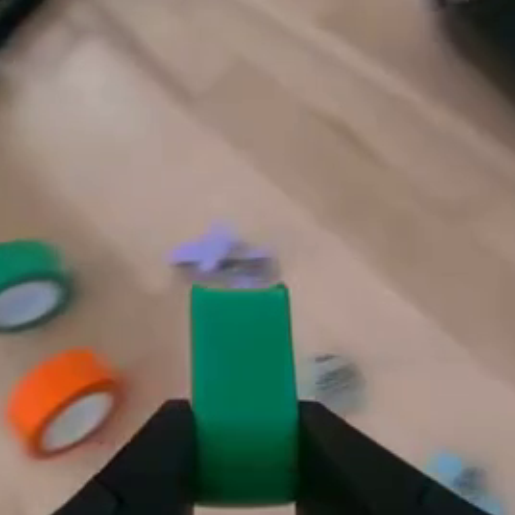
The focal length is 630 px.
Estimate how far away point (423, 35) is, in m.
0.357
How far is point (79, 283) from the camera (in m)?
0.389
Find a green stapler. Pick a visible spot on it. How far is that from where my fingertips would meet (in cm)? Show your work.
Where the fingertips would meet: pixel (249, 433), depth ≈ 10.9 cm
Green stapler: pixel (243, 389), depth ≈ 9.9 cm
Ahead = object depth − fingertip depth = 9.9 − 10.9 = -1.0 cm
Right of the fingertips ≈ -0.2 cm
Down from the fingertips ≈ -0.9 cm
Distance = √(ahead² + right² + down²) = √((-1.0)² + (-0.2)² + (-0.9)²) = 1.4 cm
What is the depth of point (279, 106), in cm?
37.6
